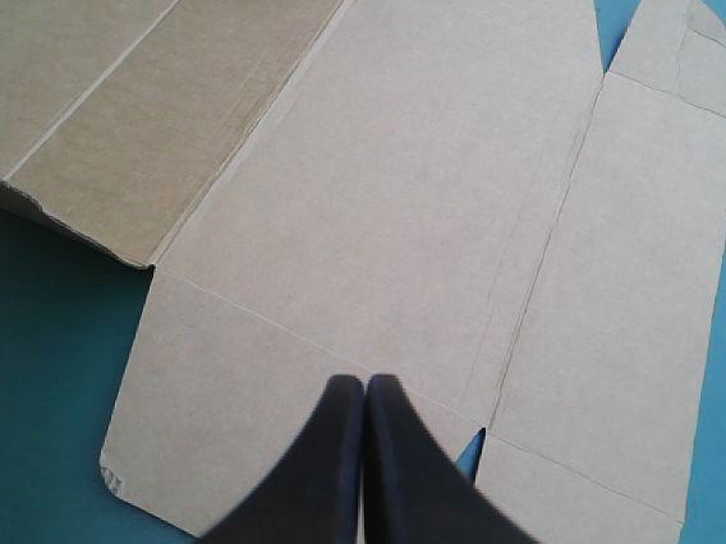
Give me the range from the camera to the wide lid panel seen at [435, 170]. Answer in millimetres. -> Estimated at 379 millimetres.
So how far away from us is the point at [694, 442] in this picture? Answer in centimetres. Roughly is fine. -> Roughly 33 centimetres from the viewpoint.
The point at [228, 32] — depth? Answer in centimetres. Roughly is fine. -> Roughly 40 centimetres from the viewpoint.
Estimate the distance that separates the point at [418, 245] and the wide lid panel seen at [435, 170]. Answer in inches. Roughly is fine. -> approx 2 inches
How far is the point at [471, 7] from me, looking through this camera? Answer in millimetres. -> 448 millimetres or so.
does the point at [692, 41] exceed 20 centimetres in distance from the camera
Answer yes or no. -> yes
